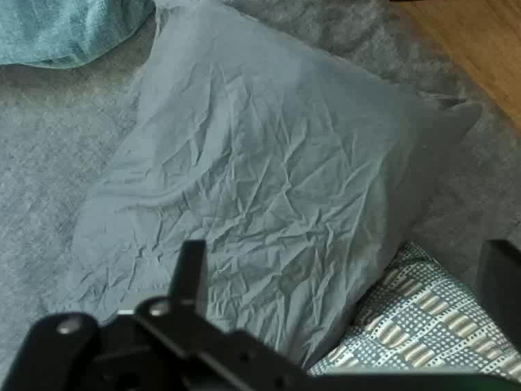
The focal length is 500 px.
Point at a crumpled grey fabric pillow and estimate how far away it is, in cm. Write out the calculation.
Position in the image: (260, 172)
Edges: (120, 142), (404, 234)
Span in pixels = √((404 − 120)² + (234 − 142)²) = 299 px
Physical span ≈ 39.2 cm
Distance from the camera = focal length × physical span / span in pixels = 500 × 39.2 / 299 = 65.6 cm
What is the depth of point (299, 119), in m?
0.579
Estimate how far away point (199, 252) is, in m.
0.146
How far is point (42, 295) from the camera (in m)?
0.813
